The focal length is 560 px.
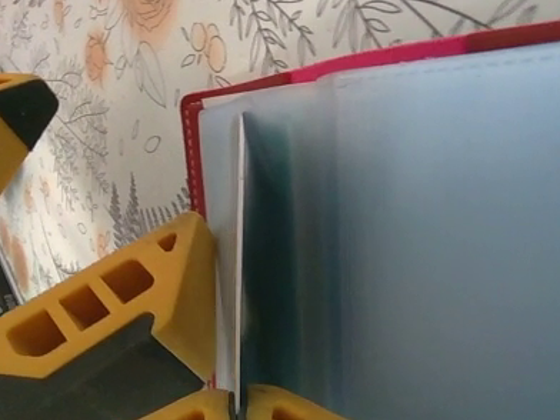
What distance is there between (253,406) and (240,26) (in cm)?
9.8

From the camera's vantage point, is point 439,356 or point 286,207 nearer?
point 439,356

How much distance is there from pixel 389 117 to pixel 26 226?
0.302 m

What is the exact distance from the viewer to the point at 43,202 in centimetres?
30.6

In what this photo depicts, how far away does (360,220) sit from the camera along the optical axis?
0.108 m

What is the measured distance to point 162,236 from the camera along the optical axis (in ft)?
0.453

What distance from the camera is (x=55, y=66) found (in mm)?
259

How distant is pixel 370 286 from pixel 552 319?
33 millimetres

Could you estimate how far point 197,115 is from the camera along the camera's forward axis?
156mm

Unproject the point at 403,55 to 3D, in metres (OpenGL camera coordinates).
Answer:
(0.022, 0.028, -0.104)

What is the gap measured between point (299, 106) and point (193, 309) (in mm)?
53

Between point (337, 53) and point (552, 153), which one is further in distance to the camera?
point (337, 53)

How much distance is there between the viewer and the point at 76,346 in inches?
4.48

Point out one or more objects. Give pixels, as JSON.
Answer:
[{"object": "credit card", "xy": [242, 243]}]

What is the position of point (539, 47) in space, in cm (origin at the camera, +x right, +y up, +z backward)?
(3.6, 2.3, -8.1)

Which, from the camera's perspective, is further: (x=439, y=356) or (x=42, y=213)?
(x=42, y=213)

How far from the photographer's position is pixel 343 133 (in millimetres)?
109

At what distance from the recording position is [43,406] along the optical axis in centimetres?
10.4
